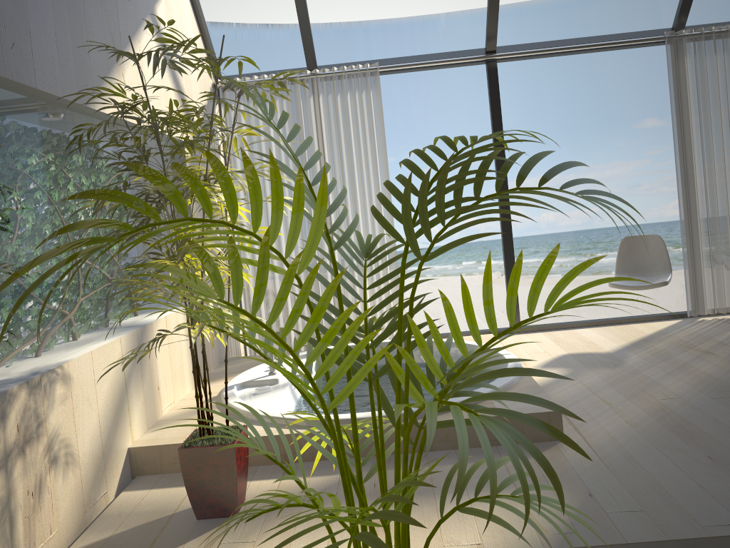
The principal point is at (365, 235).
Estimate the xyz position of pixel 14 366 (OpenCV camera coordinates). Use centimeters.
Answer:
(-112, 42, 202)

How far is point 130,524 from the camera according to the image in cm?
223

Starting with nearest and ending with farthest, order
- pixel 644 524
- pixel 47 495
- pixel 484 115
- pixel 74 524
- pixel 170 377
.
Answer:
pixel 644 524 → pixel 47 495 → pixel 74 524 → pixel 170 377 → pixel 484 115

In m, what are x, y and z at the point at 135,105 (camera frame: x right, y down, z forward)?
(-0.73, -0.41, 2.01)

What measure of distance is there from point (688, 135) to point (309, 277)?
14.7ft

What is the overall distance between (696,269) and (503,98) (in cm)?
1073

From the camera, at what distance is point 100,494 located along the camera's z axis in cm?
239

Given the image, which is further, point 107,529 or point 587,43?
point 587,43

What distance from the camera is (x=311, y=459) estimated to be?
2.64 m

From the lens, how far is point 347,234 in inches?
47.8

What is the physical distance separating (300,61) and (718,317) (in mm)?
11680

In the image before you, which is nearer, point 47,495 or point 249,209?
point 47,495

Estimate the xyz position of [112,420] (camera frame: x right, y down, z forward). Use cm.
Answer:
(-102, 74, 255)

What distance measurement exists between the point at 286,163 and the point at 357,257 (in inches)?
135

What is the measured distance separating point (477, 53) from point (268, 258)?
13.7 ft

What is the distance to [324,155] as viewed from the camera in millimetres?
4643

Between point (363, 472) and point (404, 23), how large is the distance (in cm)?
1376

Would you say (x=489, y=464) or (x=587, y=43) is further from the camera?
(x=587, y=43)

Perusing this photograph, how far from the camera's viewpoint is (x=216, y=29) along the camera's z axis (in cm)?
1386

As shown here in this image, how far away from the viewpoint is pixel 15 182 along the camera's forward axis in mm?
2118

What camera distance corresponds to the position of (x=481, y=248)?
49.1 ft

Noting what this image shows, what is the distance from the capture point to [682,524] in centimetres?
187

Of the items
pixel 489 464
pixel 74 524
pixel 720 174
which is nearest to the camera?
pixel 489 464
